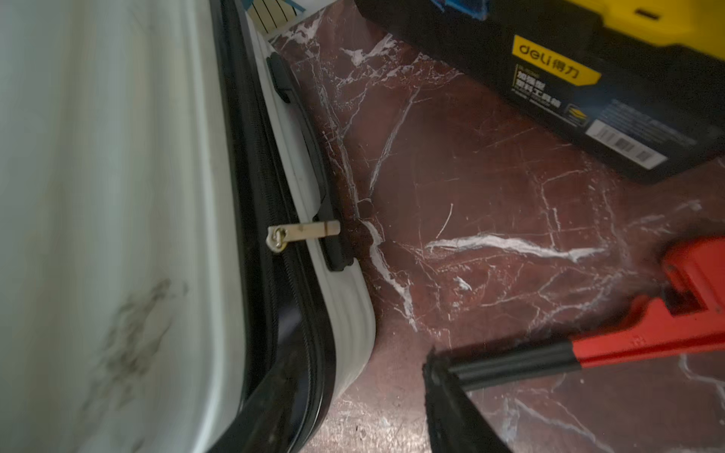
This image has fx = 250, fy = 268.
**Would the hand remain short of the red pipe wrench located at (647,336) following a 8.1 centimetres forward move along its axis? True or false?**
false

**How far left or right should I steer the arm to line up with the red pipe wrench located at (647,336)?**
right: 19 centimetres

